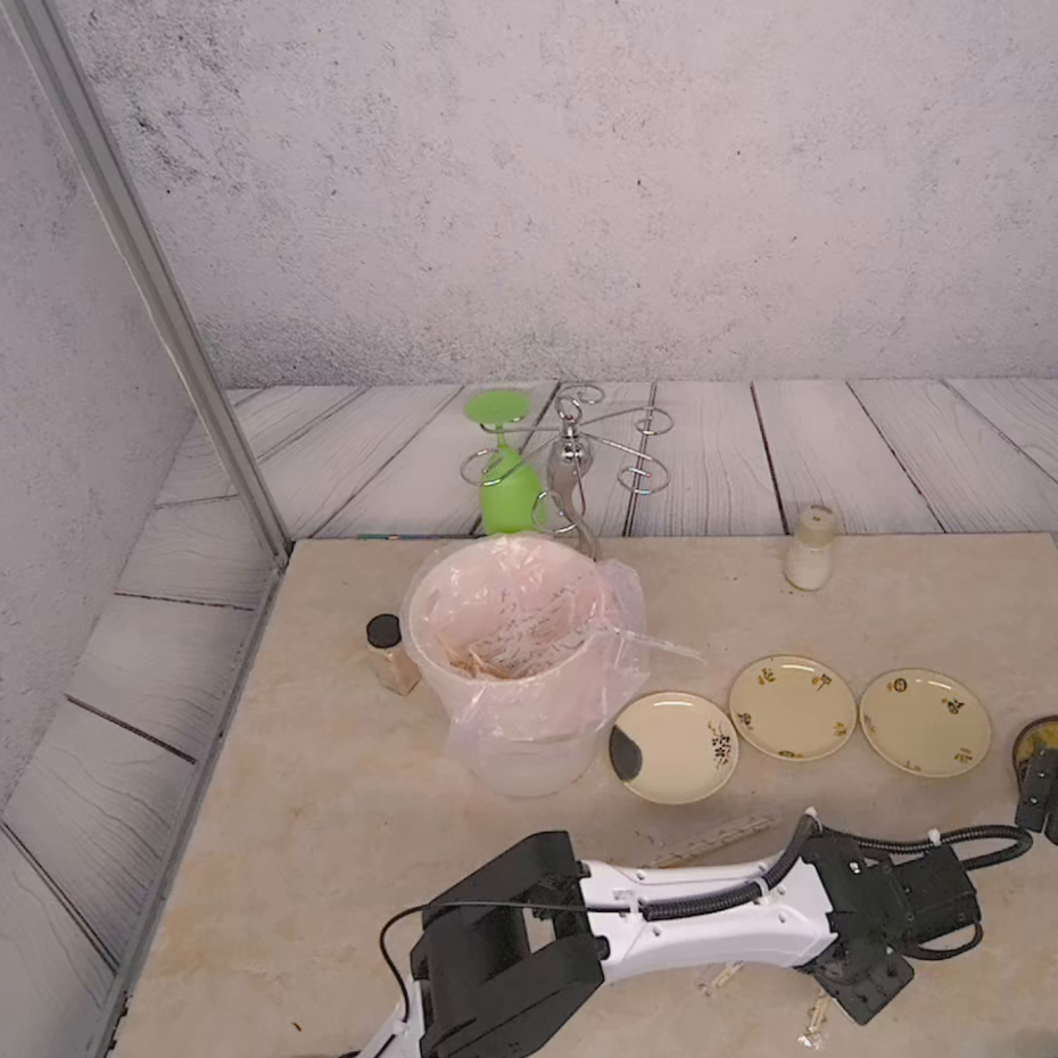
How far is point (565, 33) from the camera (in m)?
0.799
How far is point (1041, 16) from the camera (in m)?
0.788
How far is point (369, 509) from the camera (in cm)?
123.6
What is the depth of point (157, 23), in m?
0.786
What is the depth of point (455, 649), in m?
0.917
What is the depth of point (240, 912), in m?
0.897
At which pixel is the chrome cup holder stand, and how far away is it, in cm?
(573, 437), 92.5 cm
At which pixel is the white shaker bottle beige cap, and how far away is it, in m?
(811, 565), 1.170 m
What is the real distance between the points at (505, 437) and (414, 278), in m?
0.203
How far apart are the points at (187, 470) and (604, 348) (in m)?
0.527
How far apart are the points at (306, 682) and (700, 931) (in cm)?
74.1
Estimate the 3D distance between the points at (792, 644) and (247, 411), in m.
0.765
